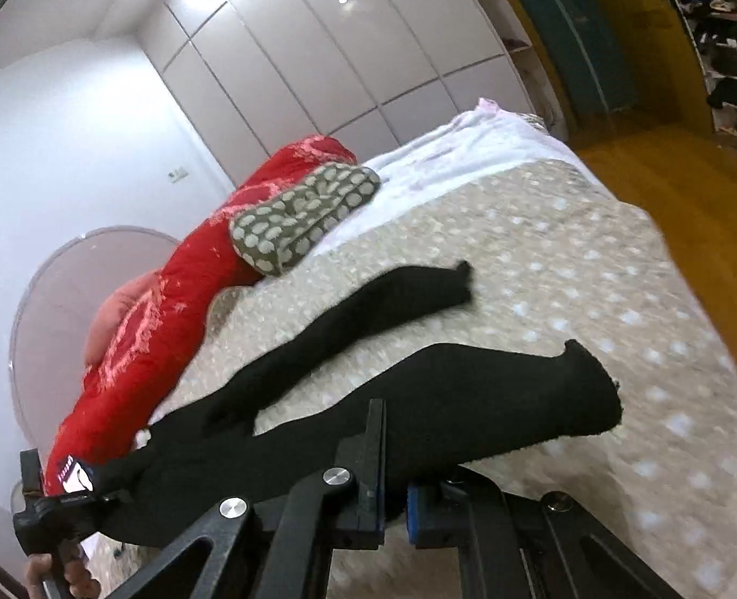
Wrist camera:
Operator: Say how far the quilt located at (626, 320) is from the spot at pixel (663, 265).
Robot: 3.4 in
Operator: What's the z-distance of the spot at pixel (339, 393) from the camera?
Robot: 12.3 in
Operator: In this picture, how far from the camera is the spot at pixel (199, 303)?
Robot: 27.7 in
